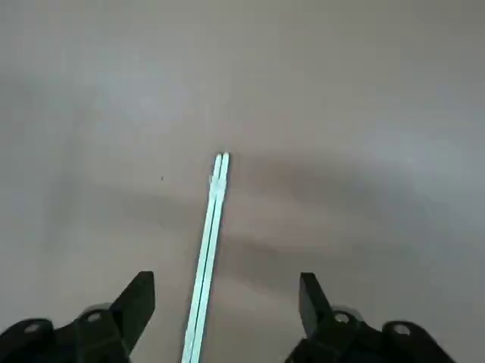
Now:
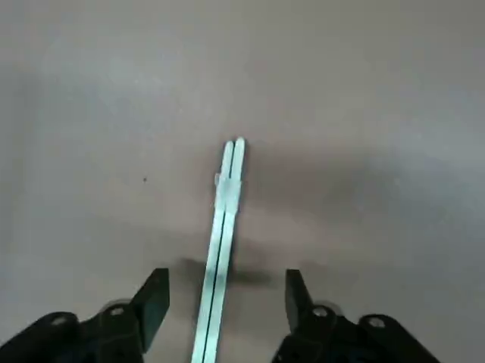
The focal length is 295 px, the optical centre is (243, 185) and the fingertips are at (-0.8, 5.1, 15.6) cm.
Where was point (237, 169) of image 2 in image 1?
[224, 173]
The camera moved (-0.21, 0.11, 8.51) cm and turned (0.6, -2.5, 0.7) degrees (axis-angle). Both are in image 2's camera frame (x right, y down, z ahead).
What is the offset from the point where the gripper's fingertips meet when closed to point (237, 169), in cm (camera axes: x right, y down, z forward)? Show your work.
In image 1: (224, 173)
Lens distortion: small
Corrected for the turn = (224, 173) rotated by (-0.6, 2.5, -0.7) degrees = (237, 176)
Parallax in y = 176 - 169 = 7 px, too small to triangulate
Estimated depth ≈ 16.4 cm
Right of the camera = (x - centre x) · depth / focal length = (237 - 243) · 16.4 / 295 = -0.3 cm
Down from the camera = (y - centre y) · depth / focal length = (169 - 185) · 16.4 / 295 = -0.9 cm
Offset = (right, down, depth) - fingertips = (-0.3, -0.9, 16.4) - (-0.8, 5.1, 15.6) = (0.5, -6.0, 0.8) cm
Is that point where the fingertips would close? no
